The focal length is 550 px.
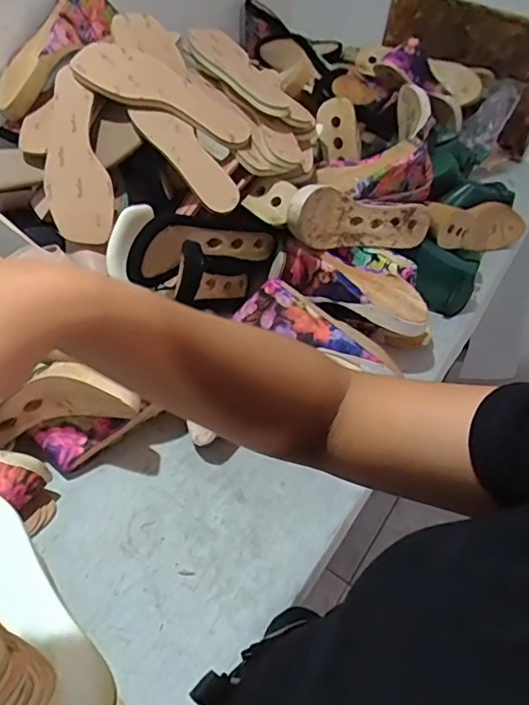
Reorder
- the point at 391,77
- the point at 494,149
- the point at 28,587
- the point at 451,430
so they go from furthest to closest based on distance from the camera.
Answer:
the point at 494,149 → the point at 391,77 → the point at 28,587 → the point at 451,430

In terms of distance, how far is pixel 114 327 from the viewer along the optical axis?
0.730 ft

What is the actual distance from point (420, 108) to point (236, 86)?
36.7 centimetres

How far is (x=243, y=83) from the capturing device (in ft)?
2.541

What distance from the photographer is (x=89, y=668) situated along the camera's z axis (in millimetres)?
368

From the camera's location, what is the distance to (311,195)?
0.707 m

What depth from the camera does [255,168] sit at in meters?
0.737

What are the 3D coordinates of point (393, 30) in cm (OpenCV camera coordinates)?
(29.9, -74.7, 127.8)

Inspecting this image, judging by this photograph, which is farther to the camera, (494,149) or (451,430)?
(494,149)

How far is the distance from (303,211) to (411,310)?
19.5cm

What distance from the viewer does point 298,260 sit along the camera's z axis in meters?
0.777

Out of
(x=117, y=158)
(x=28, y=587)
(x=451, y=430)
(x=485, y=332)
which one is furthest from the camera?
(x=485, y=332)

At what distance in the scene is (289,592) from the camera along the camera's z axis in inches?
22.41

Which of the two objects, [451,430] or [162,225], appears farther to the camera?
[162,225]

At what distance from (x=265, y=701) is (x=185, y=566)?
248 millimetres

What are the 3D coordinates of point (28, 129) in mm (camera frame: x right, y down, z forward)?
(-325, -306, 757)

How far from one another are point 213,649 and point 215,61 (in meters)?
0.762

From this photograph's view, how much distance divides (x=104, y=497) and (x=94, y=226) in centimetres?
35.0

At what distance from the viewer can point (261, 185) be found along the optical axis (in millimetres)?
767

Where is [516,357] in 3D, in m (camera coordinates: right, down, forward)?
(0.787, 0.015, 1.718)

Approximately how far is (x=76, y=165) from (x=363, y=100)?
500 mm

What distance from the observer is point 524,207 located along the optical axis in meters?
1.288

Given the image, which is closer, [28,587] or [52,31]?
[28,587]
